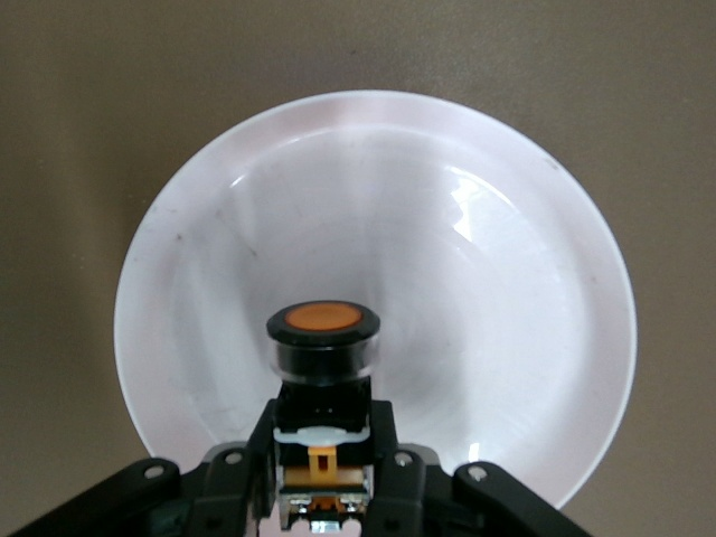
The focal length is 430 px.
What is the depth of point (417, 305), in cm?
16.1
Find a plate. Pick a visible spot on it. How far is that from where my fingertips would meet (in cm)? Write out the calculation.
Where the fingertips would meet: pixel (332, 427), depth ≈ 16.4 cm
Plate: pixel (406, 206), depth ≈ 15.2 cm
Ahead = object depth - fingertip depth = 15.2 - 16.4 = -1.2 cm
Right of the fingertips ≈ 2.7 cm
Down from the fingertips ≈ -8.2 cm
Straight-line distance = √(ahead² + right² + down²) = √((-1.2)² + 2.7² + (-8.2)²) = 8.7 cm
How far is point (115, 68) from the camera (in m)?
0.151
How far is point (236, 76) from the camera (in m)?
0.151
